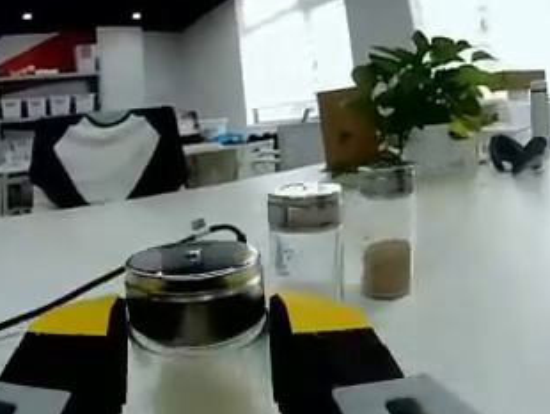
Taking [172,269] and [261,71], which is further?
[261,71]

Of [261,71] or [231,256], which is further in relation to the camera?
[261,71]

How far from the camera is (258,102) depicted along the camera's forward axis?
4070 mm

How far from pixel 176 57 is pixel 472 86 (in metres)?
4.955

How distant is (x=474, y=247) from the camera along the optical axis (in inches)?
16.70

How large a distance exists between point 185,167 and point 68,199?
13.84 inches

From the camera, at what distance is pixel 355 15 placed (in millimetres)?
2707

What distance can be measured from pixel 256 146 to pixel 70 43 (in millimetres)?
3165

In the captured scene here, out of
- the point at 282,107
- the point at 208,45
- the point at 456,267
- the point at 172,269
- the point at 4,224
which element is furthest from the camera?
the point at 208,45

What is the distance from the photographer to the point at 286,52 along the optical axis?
3519mm

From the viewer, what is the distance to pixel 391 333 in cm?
28.4

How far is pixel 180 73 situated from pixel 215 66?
0.796 meters

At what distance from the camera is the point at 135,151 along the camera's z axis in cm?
101.5

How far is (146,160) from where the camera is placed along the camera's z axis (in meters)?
1.015

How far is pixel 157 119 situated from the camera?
1050mm

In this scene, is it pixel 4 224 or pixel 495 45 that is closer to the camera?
pixel 4 224

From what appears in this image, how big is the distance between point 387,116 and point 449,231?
483 millimetres

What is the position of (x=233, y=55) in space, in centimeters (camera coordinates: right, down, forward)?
(-47.1, -180.0, 419.9)

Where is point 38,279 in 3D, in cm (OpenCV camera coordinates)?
(-28.3, 10.4, 39.0)

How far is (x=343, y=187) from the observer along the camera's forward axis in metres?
0.907

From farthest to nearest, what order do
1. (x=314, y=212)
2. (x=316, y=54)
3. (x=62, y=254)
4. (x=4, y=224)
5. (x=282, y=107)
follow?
(x=282, y=107)
(x=316, y=54)
(x=4, y=224)
(x=62, y=254)
(x=314, y=212)

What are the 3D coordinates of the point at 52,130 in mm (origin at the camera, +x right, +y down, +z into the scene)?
(-658, -209, 951)

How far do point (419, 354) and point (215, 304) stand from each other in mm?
213
